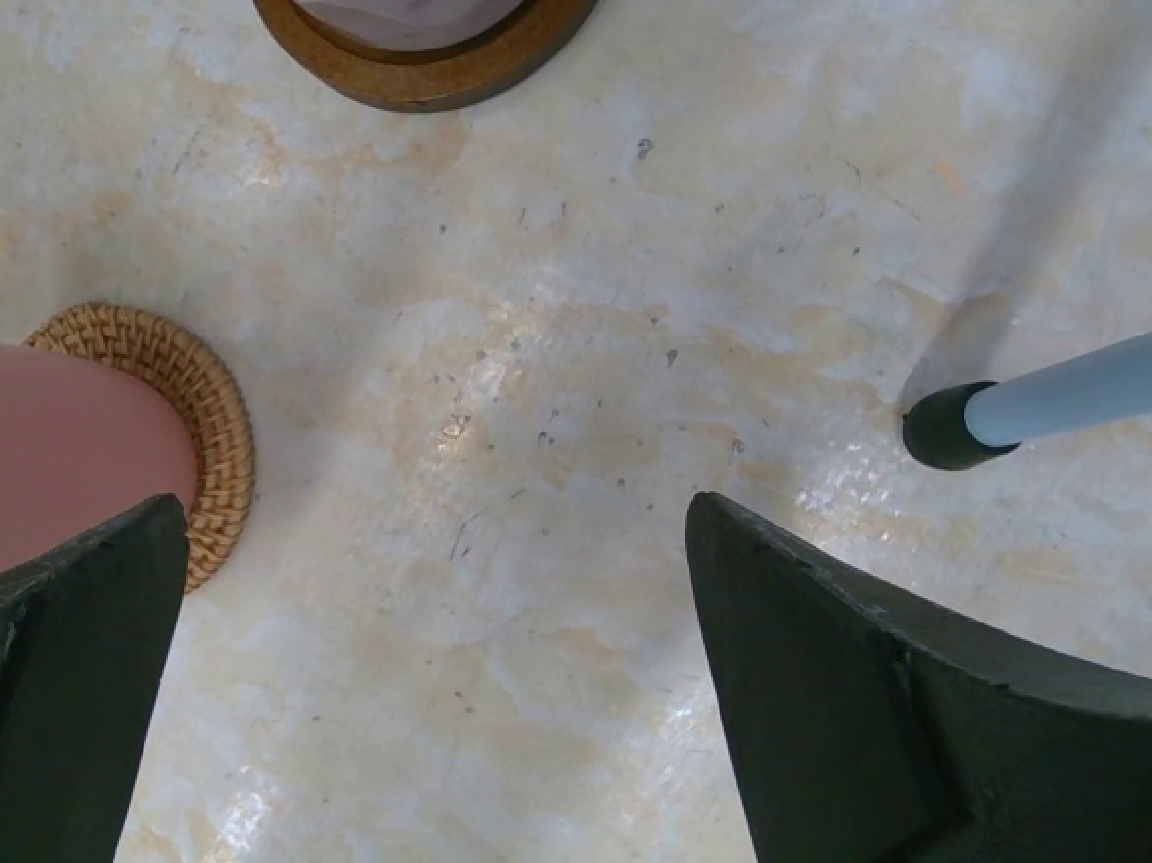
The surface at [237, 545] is 0.00 m above the work surface.
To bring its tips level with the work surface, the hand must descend 0.10 m.
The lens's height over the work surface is 0.24 m.
